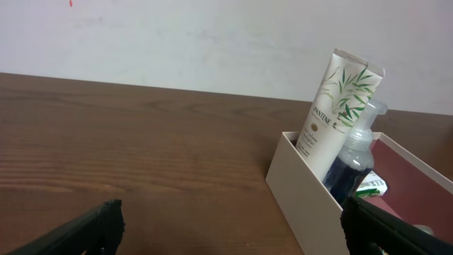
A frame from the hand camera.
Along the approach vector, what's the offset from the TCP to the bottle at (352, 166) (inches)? Approx. 6.2 inches.
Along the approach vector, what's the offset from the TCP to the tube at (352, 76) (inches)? Approx. 6.2 inches.
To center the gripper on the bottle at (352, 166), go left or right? Right.
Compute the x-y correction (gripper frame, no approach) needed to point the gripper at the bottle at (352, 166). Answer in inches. 5.9 inches right, 3.6 inches down.
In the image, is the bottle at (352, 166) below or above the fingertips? Above.
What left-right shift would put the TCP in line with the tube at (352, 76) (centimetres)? 12.5 centimetres right.
